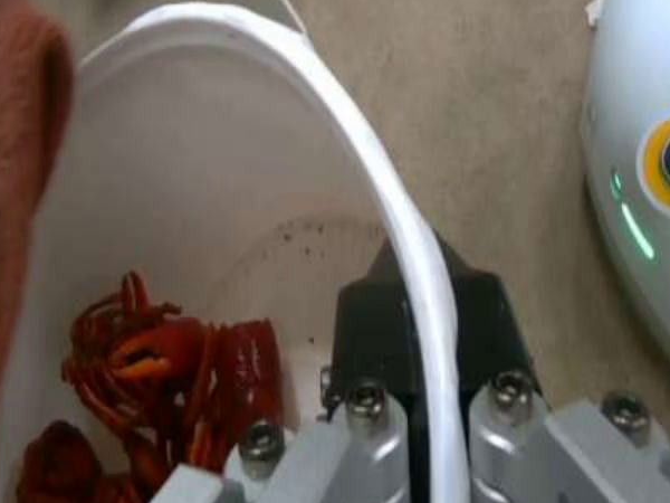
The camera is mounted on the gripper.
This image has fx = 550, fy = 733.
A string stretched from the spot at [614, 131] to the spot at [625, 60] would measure 65 millimeters.
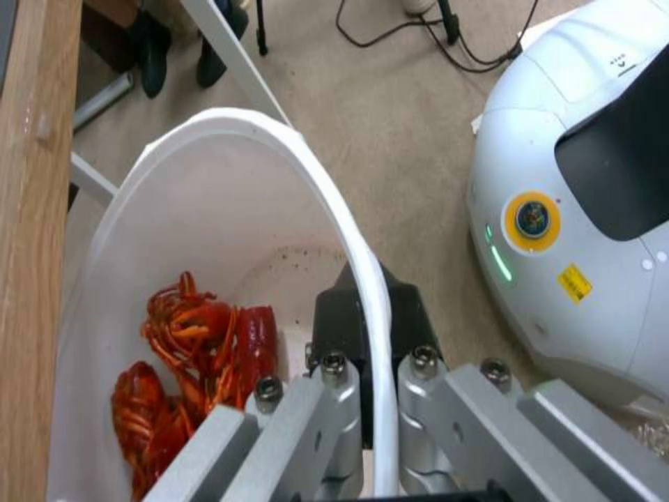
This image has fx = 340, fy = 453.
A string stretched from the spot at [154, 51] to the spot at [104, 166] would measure 442 millimeters.
